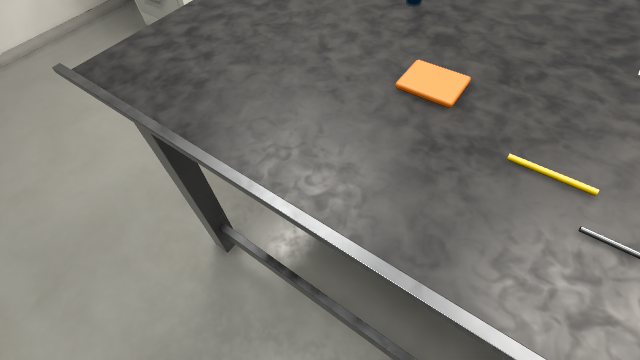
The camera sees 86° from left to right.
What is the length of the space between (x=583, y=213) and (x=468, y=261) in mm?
180

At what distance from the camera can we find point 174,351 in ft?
3.878

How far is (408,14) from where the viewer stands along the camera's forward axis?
0.791 m

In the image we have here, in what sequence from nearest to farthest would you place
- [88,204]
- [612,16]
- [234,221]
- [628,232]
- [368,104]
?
1. [628,232]
2. [368,104]
3. [612,16]
4. [234,221]
5. [88,204]

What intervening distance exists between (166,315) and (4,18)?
7.691ft

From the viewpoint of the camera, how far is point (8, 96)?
2113 millimetres

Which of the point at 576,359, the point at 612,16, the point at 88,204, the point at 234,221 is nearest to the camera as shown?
the point at 576,359

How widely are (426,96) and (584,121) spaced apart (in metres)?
0.253

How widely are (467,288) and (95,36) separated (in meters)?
2.979

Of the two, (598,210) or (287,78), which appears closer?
(598,210)

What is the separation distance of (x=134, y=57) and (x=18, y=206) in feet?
4.475

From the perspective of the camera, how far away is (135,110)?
2.042 feet

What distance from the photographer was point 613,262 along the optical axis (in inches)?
16.52

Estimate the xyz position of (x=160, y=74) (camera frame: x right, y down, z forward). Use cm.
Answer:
(-32.9, -21.8, 71.0)

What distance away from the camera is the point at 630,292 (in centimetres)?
39.8

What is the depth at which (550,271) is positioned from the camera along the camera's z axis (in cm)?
41.8

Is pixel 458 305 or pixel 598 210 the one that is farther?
pixel 598 210

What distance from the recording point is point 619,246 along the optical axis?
424 millimetres

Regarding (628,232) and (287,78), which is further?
(287,78)

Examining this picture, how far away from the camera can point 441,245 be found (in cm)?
44.7

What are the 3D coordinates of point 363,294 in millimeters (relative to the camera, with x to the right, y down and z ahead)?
(159, 420, 1259)

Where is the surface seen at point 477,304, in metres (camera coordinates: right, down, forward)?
(0.183, 0.145, 0.400)

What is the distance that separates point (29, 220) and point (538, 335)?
6.368 ft
